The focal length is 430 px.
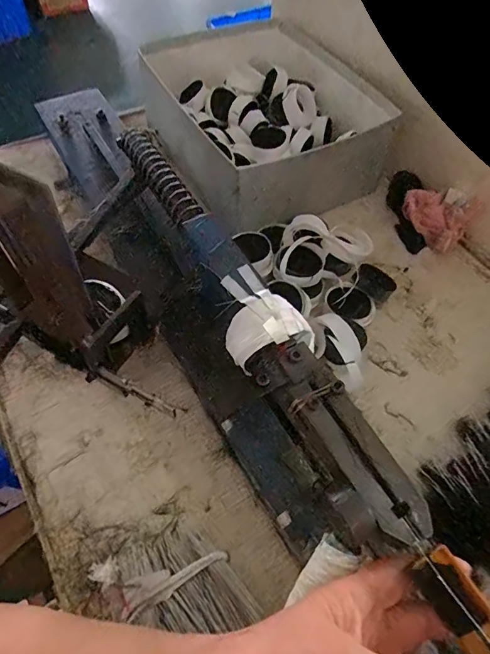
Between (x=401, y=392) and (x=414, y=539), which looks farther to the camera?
(x=401, y=392)

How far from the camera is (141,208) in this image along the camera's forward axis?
51.1 cm

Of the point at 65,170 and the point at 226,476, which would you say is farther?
the point at 65,170

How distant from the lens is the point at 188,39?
65.7cm

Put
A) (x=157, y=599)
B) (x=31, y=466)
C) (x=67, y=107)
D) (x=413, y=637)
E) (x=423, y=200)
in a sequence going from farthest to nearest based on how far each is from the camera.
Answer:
(x=67, y=107)
(x=423, y=200)
(x=31, y=466)
(x=157, y=599)
(x=413, y=637)

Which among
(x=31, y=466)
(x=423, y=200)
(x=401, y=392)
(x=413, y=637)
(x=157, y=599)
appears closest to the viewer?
(x=413, y=637)

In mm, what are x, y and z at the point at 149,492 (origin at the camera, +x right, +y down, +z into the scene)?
(-89, 154, 400)

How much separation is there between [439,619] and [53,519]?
0.31 m

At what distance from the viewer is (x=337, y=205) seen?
24.17 inches

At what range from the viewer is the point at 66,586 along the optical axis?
0.36 metres

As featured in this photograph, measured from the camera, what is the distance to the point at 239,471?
0.41m

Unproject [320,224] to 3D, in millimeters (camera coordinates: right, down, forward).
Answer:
(89, -122, 511)

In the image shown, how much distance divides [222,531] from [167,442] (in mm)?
97

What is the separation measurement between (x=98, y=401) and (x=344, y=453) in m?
0.27

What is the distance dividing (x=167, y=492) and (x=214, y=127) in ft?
1.69

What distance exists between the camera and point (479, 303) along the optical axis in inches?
21.21

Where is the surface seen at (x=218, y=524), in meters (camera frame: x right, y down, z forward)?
(-0.024, 0.178, 0.386)

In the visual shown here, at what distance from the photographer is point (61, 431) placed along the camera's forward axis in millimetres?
425

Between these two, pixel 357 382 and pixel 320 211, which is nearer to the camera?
pixel 357 382

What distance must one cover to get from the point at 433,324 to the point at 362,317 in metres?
0.09

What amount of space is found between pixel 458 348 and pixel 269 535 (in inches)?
11.96

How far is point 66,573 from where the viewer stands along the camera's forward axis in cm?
36.1

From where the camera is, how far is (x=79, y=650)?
0.760ft
